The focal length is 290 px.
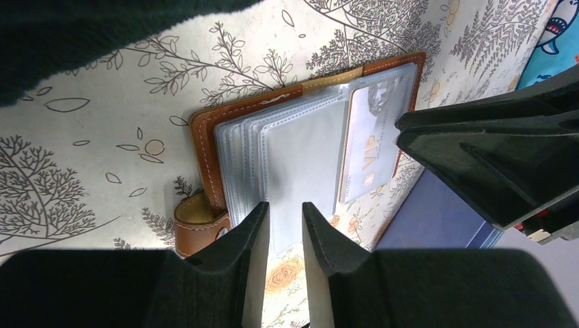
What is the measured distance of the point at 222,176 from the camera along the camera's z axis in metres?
0.13

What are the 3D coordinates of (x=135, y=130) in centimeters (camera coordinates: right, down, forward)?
(-5.8, -1.4, 10.8)

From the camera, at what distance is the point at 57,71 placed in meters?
0.09

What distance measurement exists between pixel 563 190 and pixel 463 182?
0.04 m

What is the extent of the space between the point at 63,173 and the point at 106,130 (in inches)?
0.82

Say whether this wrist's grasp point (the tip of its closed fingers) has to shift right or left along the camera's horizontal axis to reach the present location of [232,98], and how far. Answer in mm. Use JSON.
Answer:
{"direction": "left", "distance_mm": 23}

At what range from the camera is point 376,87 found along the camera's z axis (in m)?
0.17

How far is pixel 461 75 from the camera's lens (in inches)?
9.65

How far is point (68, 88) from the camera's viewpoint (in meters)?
0.09

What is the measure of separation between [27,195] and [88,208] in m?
0.02

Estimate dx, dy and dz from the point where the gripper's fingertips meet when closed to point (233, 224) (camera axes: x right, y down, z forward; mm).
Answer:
(-27, 11, 1)

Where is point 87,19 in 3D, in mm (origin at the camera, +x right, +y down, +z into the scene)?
(-59, -43, 84)

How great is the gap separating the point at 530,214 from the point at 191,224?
0.573ft

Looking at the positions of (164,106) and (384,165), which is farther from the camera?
(384,165)

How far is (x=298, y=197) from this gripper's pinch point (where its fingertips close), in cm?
1.7

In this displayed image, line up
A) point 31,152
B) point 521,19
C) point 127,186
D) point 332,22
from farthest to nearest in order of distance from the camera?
1. point 521,19
2. point 332,22
3. point 127,186
4. point 31,152

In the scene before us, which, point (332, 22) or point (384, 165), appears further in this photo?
point (384, 165)

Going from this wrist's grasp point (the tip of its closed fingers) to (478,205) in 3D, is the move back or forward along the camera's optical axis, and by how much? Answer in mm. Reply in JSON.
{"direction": "forward", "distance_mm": 20}

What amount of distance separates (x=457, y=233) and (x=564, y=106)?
147 millimetres

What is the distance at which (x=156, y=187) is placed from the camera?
12.6 cm

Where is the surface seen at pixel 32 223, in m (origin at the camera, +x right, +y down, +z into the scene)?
(-0.092, 0.020, 0.103)

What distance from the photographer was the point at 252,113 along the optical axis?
0.432 feet

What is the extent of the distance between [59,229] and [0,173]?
0.03 meters

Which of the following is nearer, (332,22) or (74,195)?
(74,195)

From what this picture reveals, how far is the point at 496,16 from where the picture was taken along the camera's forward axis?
0.758 ft

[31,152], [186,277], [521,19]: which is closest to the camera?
[186,277]

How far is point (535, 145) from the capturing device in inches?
5.87
